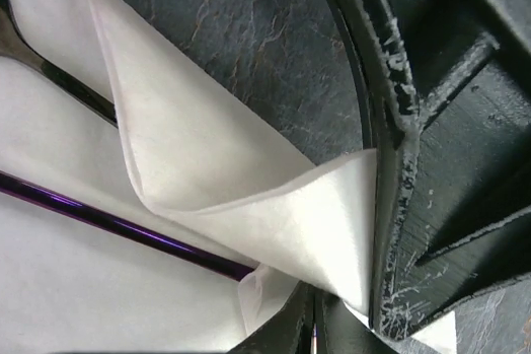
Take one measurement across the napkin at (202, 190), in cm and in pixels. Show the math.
True span ≈ 8.7 cm
Edge pixels: (54, 190), (374, 190)
Span in pixels = 374 − 54 = 320 px
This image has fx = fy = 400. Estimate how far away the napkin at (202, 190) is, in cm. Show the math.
Depth = focal length × true span / span in pixels = 400 × 8.7 / 320 = 10.9 cm
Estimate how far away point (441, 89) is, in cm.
6.5
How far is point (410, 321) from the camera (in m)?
0.122
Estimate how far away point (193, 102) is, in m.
0.104
